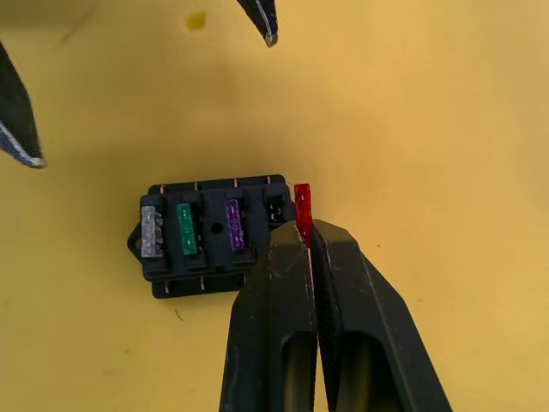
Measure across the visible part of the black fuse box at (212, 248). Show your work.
Actual size ≈ 5.0 cm
Endpoints: (207, 181), (216, 291)
Apparent size = sqrt((216 - 207)^2 + (291 - 181)^2) = 110 px
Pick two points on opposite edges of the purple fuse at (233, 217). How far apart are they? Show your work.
Actual size ≈ 2.2 cm
Endpoints: (231, 199), (238, 250)
Apparent size = sqrt((238 - 231)^2 + (250 - 199)^2) = 51 px
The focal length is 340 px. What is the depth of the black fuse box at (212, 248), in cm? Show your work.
Distance from the camera = focal length * actual size / apparent size = 340 * 5.0 / 110 = 15.5 cm
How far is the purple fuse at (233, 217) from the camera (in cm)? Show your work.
Distance from the camera = focal length * actual size / apparent size = 340 * 2.2 / 51 = 14.7 cm
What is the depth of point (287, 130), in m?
0.175
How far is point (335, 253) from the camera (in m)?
0.075
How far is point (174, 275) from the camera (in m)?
0.139
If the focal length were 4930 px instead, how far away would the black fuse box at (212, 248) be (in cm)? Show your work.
Distance from the camera = focal length * actual size / apparent size = 4930 * 5.0 / 110 = 224.1 cm
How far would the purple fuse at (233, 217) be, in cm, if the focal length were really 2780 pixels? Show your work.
Distance from the camera = focal length * actual size / apparent size = 2780 * 2.2 / 51 = 119.9 cm
